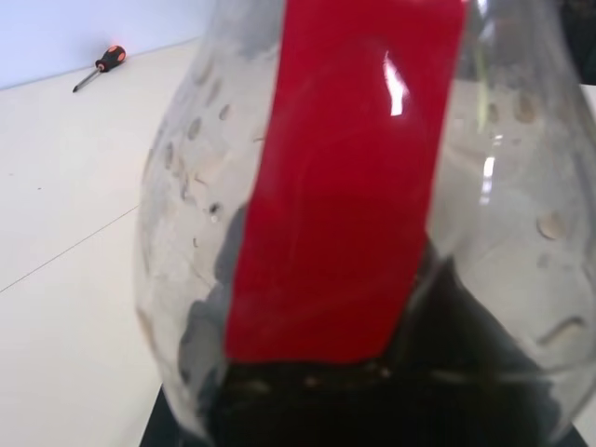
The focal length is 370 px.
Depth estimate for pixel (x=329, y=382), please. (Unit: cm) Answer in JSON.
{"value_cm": 6.6}
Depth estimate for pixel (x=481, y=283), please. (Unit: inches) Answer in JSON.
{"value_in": 6.6}
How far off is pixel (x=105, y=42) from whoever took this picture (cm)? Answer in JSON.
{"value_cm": 61.8}
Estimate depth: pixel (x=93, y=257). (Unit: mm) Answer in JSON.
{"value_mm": 273}
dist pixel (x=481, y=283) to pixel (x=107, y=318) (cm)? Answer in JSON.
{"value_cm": 21.6}
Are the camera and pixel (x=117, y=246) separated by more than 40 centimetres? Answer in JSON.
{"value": false}
